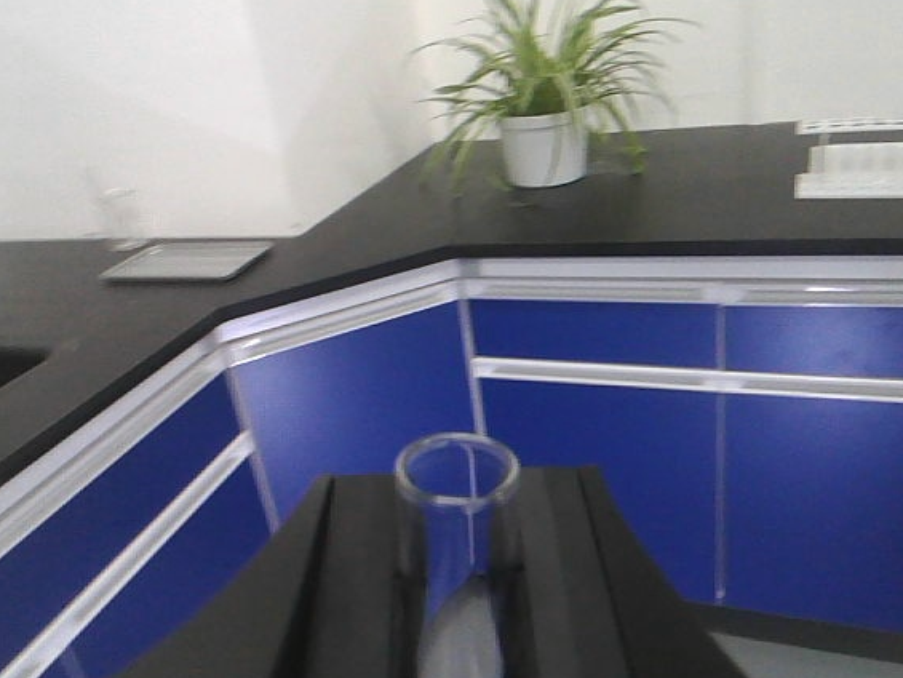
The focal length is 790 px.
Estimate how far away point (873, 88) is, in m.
1.559
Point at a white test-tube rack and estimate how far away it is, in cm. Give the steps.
Pixel: (844, 170)
Edges: (884, 119), (884, 197)
Apparent size = 197 - 119 = 78 px
Actual size ≈ 10.9 cm
Distance = focal length · actual size / apparent size = 790 · 10.9 / 78 = 110.4 cm
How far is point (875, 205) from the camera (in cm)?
109.8
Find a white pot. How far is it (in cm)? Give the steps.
Pixel: (542, 146)
Edges: (504, 154), (585, 147)
Apparent size = √((585 - 504)² + (154 - 147)²) = 81 px
Actual size ≈ 14.3 cm
Distance = focal length · actual size / apparent size = 790 · 14.3 / 81 = 139.5 cm
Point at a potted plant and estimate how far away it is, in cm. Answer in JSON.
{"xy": [556, 85], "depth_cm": 132.5}
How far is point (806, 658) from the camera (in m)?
1.443
